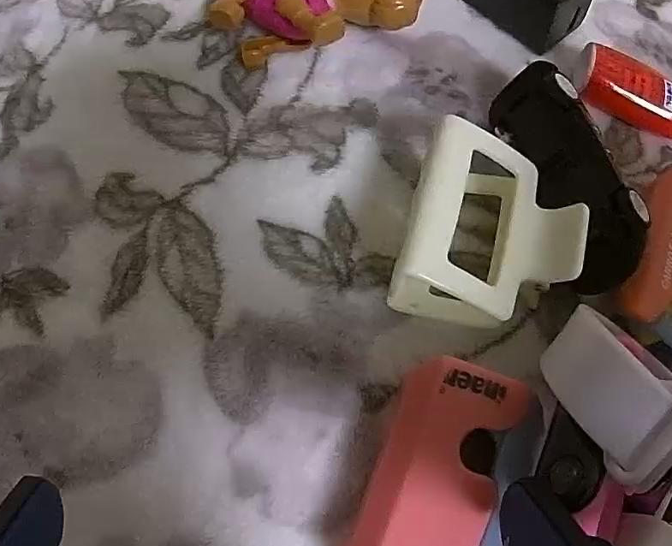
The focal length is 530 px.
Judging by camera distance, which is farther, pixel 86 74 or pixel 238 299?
pixel 86 74

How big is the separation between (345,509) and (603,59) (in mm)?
179

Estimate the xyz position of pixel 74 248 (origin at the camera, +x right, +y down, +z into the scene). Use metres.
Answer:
(-0.085, -0.010, 0.158)

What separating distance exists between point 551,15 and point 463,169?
0.090m

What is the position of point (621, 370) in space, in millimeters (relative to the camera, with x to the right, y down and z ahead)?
(65, 20, 105)

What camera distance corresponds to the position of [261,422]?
5.59 inches

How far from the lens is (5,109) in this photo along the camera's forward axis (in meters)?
0.178

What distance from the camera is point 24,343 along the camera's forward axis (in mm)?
146

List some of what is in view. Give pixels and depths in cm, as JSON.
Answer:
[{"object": "floral blanket", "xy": [26, 258], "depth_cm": 15.6}, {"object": "pink folding knife toy", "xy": [419, 498], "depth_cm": 11.7}]

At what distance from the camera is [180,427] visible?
0.460 feet

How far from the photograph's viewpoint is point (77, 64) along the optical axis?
0.607ft

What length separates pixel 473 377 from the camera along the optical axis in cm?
12.7

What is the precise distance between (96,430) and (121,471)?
0.015 meters

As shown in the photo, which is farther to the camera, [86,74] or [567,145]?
[86,74]

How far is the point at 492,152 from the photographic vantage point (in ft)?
0.468

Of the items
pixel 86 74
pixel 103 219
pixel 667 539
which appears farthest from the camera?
pixel 86 74

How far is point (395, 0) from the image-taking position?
0.550 ft

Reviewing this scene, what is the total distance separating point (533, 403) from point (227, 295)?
0.302 ft
